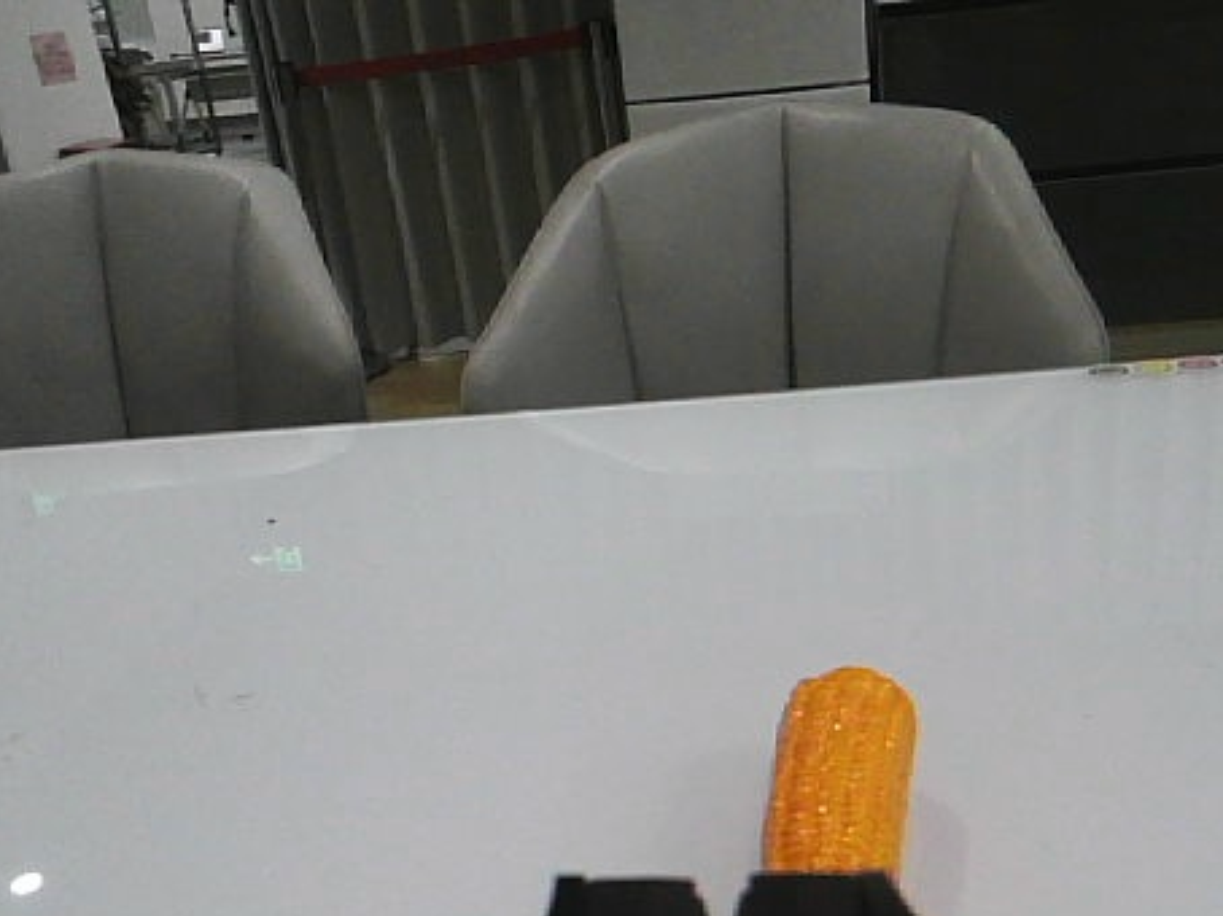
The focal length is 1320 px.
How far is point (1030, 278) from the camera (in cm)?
93.9
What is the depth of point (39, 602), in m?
0.68
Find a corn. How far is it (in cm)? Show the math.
Location: (839, 771)
Edge pixels: (774, 764), (913, 781)
Size in pixels = sqrt((913 - 774)^2 + (781 - 764)^2) = 140 px
Physical size: about 4.3 cm
Depth = focal length * physical size / size in pixels = 1320 * 4.3 / 140 = 40.5 cm
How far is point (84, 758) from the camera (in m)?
0.53
